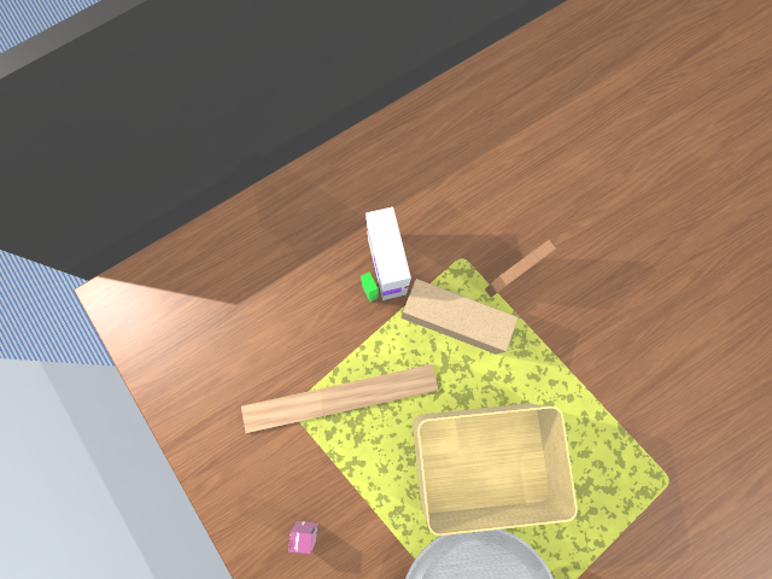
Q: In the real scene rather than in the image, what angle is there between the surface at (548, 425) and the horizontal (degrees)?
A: 90
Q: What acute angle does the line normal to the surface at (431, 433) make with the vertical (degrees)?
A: 0
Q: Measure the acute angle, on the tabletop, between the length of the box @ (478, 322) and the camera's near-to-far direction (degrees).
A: 73
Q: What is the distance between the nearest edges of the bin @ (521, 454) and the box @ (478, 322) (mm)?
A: 66
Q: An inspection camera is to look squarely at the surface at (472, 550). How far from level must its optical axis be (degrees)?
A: 90
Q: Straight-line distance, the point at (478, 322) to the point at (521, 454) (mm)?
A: 181
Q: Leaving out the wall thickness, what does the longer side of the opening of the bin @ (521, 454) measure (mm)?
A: 159
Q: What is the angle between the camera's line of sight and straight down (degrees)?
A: 10
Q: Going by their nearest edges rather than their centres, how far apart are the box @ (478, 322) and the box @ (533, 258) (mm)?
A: 24
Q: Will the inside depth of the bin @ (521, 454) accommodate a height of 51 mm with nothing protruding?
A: Yes.
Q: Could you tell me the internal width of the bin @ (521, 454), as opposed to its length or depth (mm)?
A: 118
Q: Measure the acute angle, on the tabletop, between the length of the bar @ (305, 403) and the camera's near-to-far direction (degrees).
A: 74
